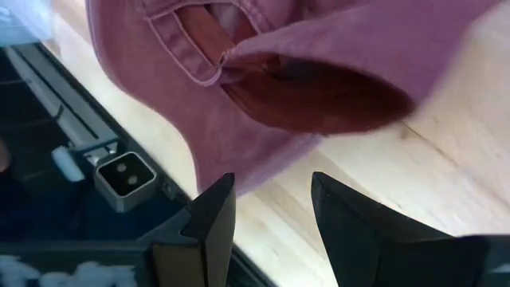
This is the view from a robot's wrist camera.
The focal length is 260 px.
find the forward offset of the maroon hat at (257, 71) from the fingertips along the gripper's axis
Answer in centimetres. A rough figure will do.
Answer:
~6 centimetres
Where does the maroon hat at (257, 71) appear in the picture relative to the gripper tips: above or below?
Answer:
above
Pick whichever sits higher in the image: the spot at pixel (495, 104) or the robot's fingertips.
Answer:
the spot at pixel (495, 104)
